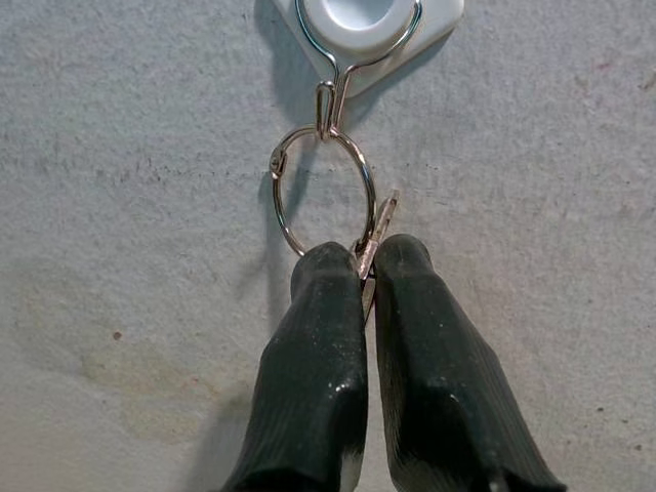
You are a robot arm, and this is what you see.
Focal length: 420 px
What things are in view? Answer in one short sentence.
There is a white wall hook, a metal ring, a thin key-like piece and two dark gripper fingers against a pale wall.
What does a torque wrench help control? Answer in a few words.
How tightly a bolt is turned
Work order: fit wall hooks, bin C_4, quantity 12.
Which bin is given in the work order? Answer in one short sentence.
The bin given is C_4.
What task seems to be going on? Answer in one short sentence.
A gripper seems to be handling a key on a ring that hangs from a wall hook.
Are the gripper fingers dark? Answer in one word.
Yes
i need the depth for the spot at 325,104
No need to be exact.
approximately 12 cm
